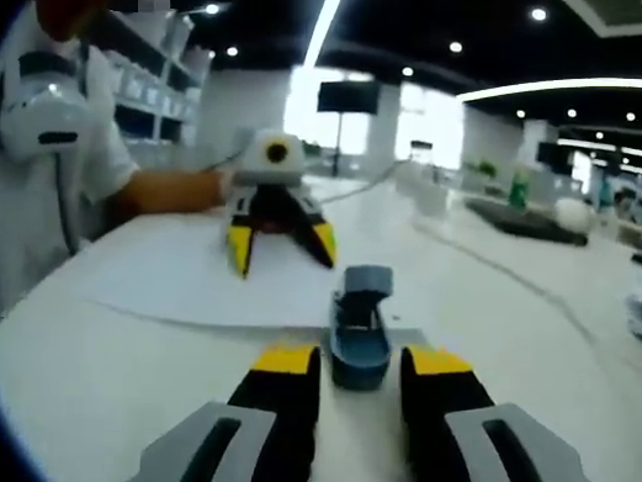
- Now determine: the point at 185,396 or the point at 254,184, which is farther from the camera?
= point at 254,184
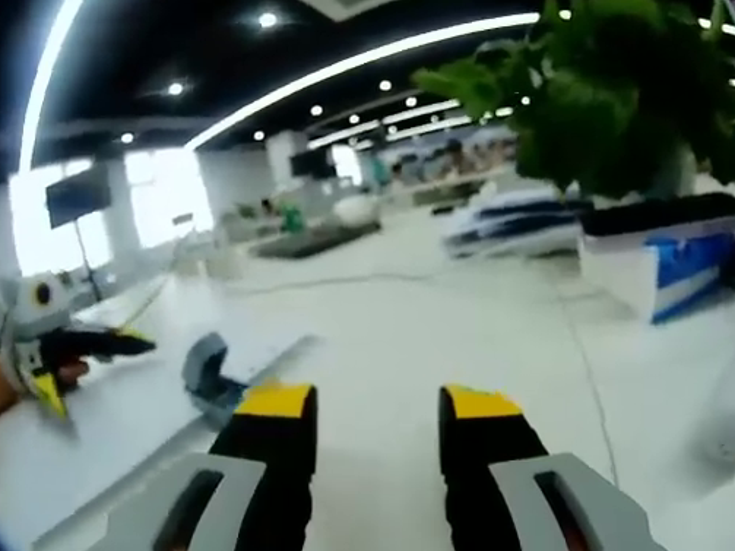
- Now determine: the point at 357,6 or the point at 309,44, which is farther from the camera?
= point at 309,44
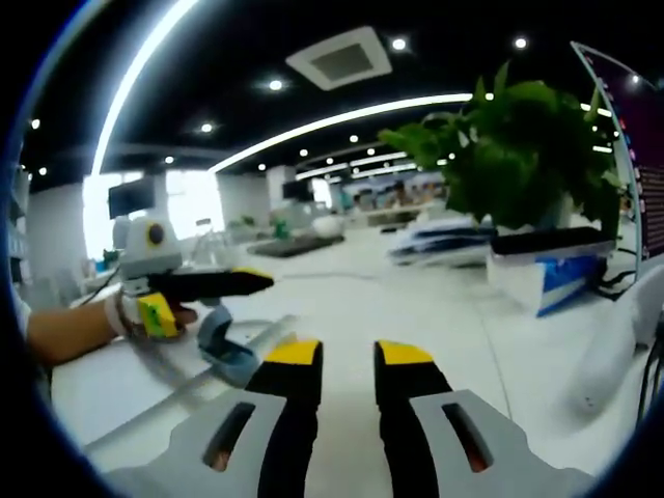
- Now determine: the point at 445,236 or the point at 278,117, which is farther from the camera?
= point at 278,117
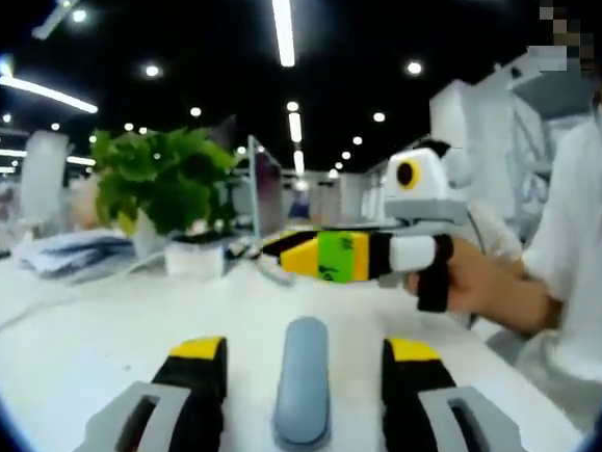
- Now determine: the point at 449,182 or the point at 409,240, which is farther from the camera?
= point at 449,182
